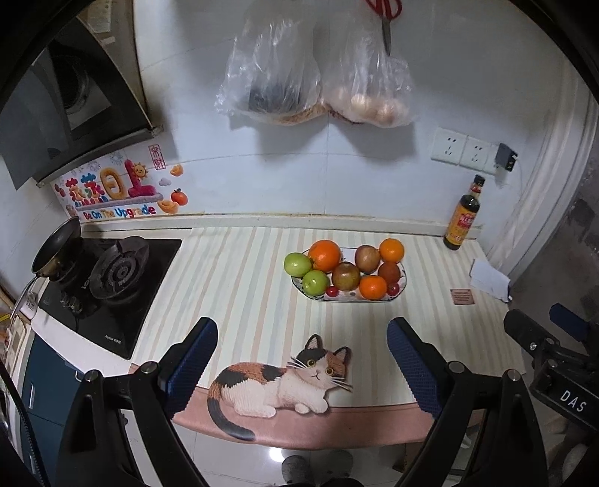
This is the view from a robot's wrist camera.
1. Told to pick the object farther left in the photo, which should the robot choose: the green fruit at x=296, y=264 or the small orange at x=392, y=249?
The green fruit
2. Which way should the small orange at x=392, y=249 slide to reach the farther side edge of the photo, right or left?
Left
